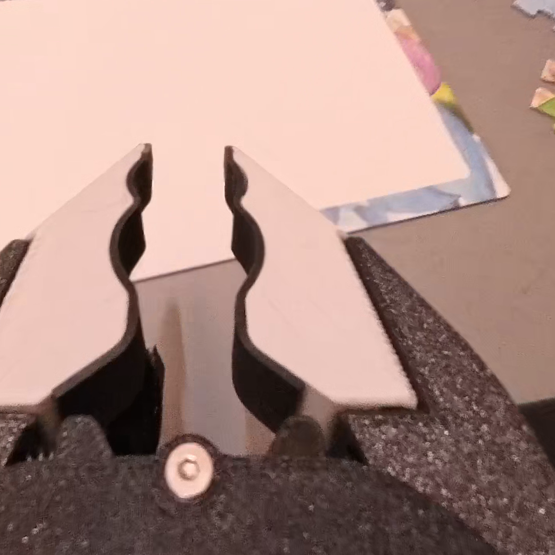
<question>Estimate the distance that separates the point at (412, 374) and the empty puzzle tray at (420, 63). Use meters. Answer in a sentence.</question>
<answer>The actual distance between the point at (412, 374) and the empty puzzle tray at (420, 63) is close to 0.259 m.</answer>
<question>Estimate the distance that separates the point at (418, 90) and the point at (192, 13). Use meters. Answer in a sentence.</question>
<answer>The actual distance between the point at (418, 90) and the point at (192, 13) is close to 0.152 m.</answer>
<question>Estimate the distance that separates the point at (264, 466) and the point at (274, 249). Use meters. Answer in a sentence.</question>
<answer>The actual distance between the point at (264, 466) and the point at (274, 249) is close to 0.046 m.</answer>
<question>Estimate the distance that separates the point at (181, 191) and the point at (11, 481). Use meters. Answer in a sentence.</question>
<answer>The actual distance between the point at (181, 191) and the point at (11, 481) is close to 0.183 m.</answer>
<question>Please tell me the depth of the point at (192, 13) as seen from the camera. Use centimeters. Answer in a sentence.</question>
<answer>Measured from the camera, the point at (192, 13) is 24.8 cm away.</answer>
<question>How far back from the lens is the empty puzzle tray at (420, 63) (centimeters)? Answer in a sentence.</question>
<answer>The distance between the lens and the empty puzzle tray at (420, 63) is 27.4 cm.</answer>
